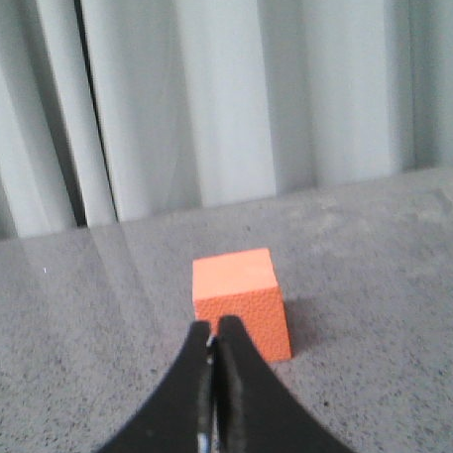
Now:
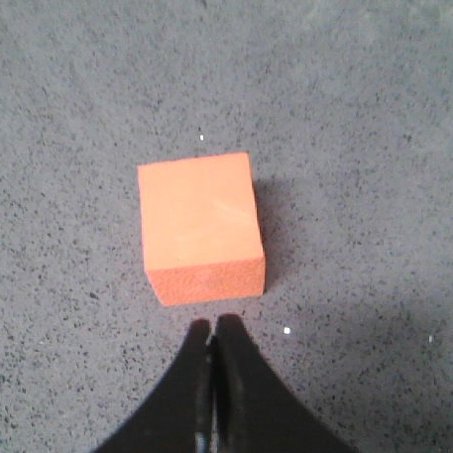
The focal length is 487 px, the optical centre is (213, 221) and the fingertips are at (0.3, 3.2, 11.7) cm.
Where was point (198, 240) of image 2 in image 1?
[232, 283]
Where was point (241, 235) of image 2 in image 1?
[262, 278]
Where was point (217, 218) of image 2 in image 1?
[246, 273]
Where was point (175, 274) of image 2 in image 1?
[215, 307]
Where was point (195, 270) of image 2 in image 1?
[229, 302]
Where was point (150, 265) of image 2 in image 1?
[196, 297]
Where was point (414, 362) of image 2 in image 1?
[428, 387]
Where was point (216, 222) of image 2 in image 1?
[245, 275]
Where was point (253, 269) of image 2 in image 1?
[274, 304]
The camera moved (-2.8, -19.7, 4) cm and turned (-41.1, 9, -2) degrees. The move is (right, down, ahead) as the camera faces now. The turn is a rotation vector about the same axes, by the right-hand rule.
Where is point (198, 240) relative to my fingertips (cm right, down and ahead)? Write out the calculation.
Same point in image 1: (232, 283)
Lens distortion: small
Corrected for the turn = (232, 283) rotated by (41.1, -9, 2) degrees = (152, -108)
Parallax in y = -108 - 240 = -348 px
Pixels from centre = -108 - 221 = -329 px
Depth = (focal length * move down - pixels from centre * move ahead) / parallax = (487 * (-19.7) - (-329) * 4) / (-348) = (-9593.9 - (-1316)) / (-348) = -8277.9 / (-348) = 23.8 cm
Right of the camera = (x - centre x) * depth / focal length = (198 - 213) * 23.8 / 487 = -0.7 cm
Down from the camera = (y - centre y) * depth / focal length = (240 - 221) * 23.8 / 487 = 0.9 cm
Offset = (right, down, depth) - fingertips = (-0.7, 0.9, 23.8) - (0.3, 3.2, 11.7) = (-1.0, -2.3, 12.1) cm
Between the fingers? no
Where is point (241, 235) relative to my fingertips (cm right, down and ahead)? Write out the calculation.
Same point in image 1: (262, 278)
Lens distortion: small
Corrected for the turn = (262, 278) rotated by (41.1, -9, 2) degrees = (188, -112)
Parallax in y = -112 - 235 = -347 px
Pixels from centre = -112 - 221 = -333 px
Depth = (focal length * move down - pixels from centre * move ahead) / parallax = (487 * (-19.7) - (-333) * 4) / (-347) = (-9593.9 - (-1332)) / (-347) = -8261.9 / (-347) = 23.8 cm
Right of the camera = (x - centre x) * depth / focal length = (241 - 213) * 23.8 / 487 = 1.4 cm
Down from the camera = (y - centre y) * depth / focal length = (235 - 221) * 23.8 / 487 = 0.7 cm
Offset = (right, down, depth) - fingertips = (1.4, 0.7, 23.8) - (0.3, 3.2, 11.7) = (1.1, -2.5, 12.1) cm
Between the fingers? no
